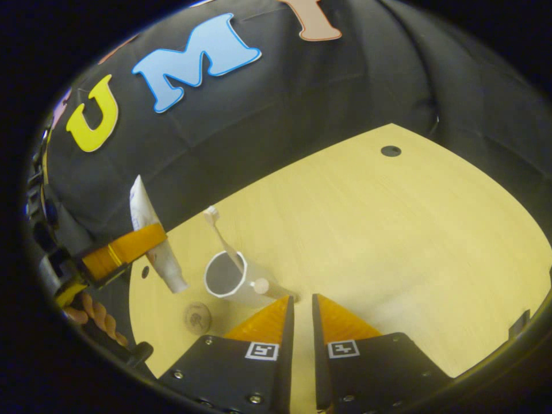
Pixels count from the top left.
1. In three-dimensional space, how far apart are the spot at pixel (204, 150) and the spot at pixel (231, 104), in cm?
18.1 centimeters
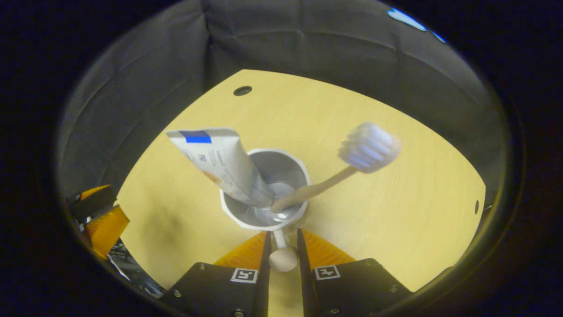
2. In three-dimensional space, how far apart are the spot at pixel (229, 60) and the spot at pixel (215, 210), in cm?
76.8 centimeters
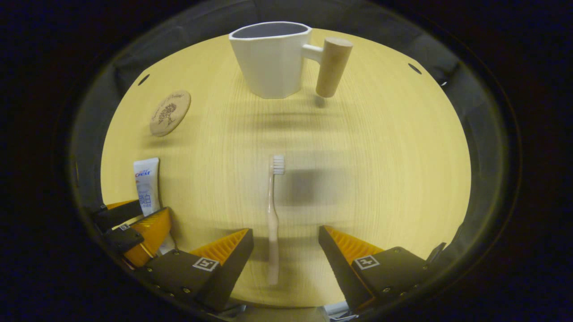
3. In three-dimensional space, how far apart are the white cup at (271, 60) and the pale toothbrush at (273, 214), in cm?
17.7 centimeters
